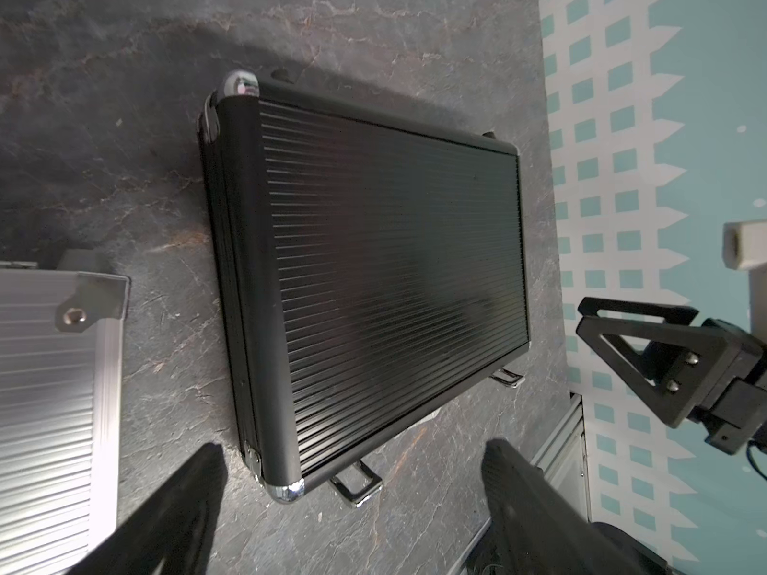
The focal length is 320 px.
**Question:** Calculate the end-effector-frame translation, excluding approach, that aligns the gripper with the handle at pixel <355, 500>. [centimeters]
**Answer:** 0.1 centimeters right / 10.0 centimeters down

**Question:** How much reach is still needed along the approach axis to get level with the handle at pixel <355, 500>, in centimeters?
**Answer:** 4.8 centimeters

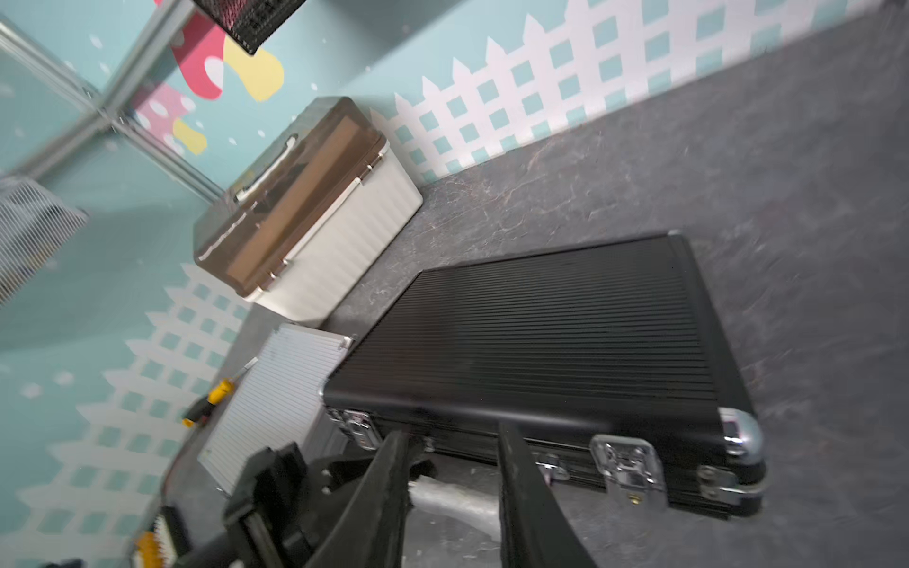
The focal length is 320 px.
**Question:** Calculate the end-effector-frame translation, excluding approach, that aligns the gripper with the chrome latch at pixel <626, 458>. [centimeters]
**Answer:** 9.0 centimeters right / 6.2 centimeters down

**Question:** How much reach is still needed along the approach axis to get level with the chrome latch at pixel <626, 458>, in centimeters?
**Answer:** 4.4 centimeters

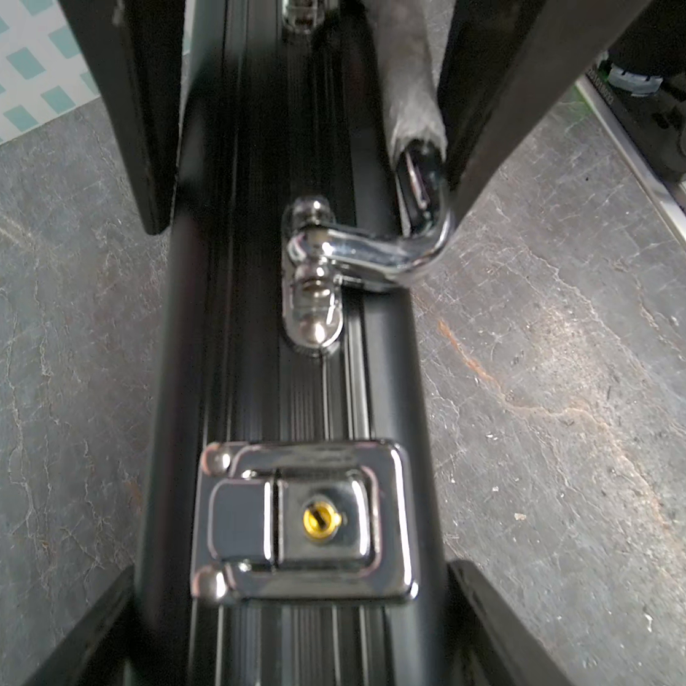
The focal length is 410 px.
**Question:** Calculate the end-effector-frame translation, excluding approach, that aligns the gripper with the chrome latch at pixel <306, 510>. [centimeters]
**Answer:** 0.1 centimeters right / 3.3 centimeters up

